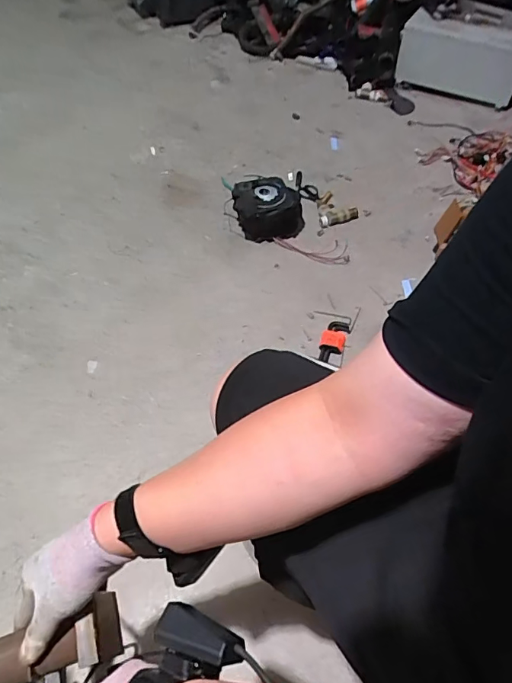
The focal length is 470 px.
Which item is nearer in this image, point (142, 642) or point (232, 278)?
point (142, 642)

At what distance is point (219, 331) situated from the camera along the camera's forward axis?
3.675 feet

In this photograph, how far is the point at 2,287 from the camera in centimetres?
117.4

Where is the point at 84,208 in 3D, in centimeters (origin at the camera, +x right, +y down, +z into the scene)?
(-49.8, -38.6, 135.4)

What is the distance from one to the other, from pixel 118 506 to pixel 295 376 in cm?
21.4

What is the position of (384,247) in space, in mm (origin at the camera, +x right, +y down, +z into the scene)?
(350, -256, 1272)

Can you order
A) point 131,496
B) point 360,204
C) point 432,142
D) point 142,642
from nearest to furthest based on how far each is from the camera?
point 131,496 → point 142,642 → point 360,204 → point 432,142

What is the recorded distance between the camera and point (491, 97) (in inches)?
63.10

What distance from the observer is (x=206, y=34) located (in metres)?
1.872

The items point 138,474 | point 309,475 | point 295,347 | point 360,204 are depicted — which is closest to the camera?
point 309,475

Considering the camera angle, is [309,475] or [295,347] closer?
[309,475]

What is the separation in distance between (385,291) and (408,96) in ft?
3.149

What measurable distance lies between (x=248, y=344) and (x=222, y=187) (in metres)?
0.573

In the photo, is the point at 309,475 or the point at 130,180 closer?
the point at 309,475

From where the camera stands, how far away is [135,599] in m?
0.789

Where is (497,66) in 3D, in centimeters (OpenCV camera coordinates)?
(82.1, -93.5, 158.8)

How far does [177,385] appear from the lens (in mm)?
1046

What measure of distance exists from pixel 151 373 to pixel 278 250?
0.492m

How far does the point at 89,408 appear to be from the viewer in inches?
39.96

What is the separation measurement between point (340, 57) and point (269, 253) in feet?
3.421

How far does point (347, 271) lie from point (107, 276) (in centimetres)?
63.2

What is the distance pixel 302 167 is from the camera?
1.480 metres

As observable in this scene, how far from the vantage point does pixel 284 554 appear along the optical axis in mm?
457
